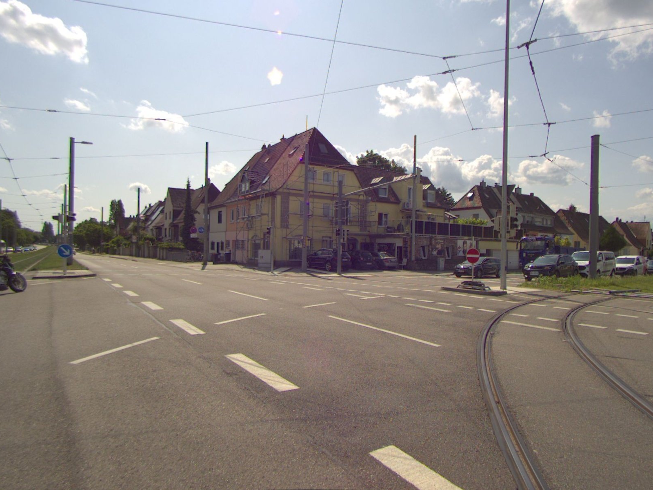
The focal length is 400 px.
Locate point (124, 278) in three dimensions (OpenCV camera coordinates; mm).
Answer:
(-7523, 1201, 14700)

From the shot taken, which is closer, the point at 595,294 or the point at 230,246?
the point at 595,294

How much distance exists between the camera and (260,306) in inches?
355

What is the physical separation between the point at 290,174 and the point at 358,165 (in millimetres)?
10144

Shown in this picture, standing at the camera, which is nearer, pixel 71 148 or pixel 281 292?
pixel 281 292

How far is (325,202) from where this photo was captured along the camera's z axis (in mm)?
37078

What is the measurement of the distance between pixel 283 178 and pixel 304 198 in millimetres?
5722

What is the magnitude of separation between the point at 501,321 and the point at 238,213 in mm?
34905

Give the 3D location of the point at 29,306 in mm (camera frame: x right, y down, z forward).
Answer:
(-6221, 1222, 8205)

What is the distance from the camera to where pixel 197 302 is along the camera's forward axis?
912 centimetres

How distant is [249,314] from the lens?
316 inches

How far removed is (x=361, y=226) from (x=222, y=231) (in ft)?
51.7

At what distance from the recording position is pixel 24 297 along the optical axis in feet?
31.2

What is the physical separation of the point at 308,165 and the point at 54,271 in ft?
72.1

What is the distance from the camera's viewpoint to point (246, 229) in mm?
39139

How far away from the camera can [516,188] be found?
66295 millimetres

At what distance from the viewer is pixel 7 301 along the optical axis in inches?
347

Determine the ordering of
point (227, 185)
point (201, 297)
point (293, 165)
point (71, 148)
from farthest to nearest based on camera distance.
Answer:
point (227, 185) > point (293, 165) > point (71, 148) > point (201, 297)

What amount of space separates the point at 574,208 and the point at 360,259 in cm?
6728

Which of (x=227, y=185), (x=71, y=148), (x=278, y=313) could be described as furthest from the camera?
(x=227, y=185)

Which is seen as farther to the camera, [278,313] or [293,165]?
[293,165]

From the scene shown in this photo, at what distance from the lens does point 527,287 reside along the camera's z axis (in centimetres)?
1697

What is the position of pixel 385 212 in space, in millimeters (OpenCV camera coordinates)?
(5957, -3256, 41465)
